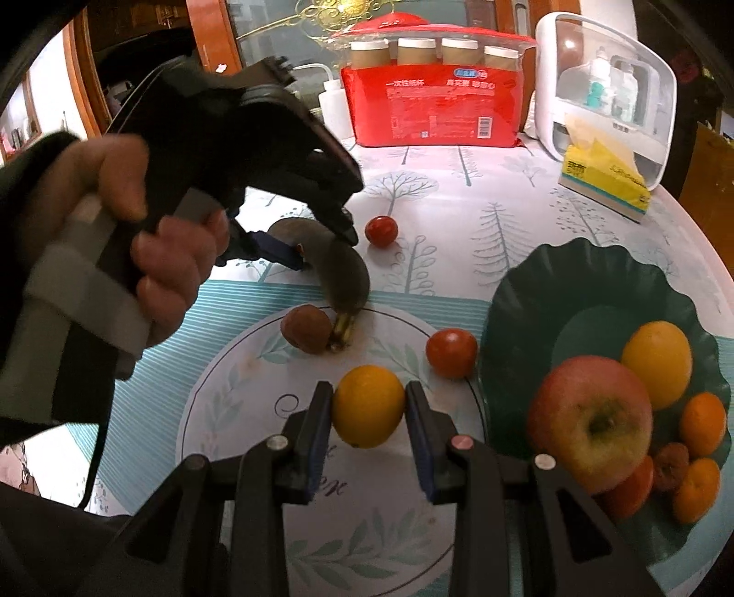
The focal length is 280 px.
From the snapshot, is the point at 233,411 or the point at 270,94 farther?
the point at 233,411

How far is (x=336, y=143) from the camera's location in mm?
121

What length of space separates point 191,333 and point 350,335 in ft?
0.48

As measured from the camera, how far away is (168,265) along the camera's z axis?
7.5 cm

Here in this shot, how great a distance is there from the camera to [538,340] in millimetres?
153

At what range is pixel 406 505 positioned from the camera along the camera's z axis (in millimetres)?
117

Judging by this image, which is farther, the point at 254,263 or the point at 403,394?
the point at 254,263

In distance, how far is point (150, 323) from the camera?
0.07 m

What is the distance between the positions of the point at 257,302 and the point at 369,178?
223mm

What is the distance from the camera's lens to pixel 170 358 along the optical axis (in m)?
0.20

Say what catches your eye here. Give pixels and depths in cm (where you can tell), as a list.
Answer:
- white squeeze bottle (332,107): 42.5 cm
- yellow tissue pack (605,179)

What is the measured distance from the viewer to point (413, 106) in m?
0.34

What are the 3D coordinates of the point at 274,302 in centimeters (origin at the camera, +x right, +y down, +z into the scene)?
(-7.5, -1.1, 21.6)

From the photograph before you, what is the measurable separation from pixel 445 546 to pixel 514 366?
0.10 m

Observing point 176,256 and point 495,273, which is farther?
point 495,273

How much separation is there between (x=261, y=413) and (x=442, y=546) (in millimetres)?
130

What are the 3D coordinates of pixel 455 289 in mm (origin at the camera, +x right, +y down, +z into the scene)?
(65, -20, 199)

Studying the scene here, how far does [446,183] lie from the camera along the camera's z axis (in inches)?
11.95
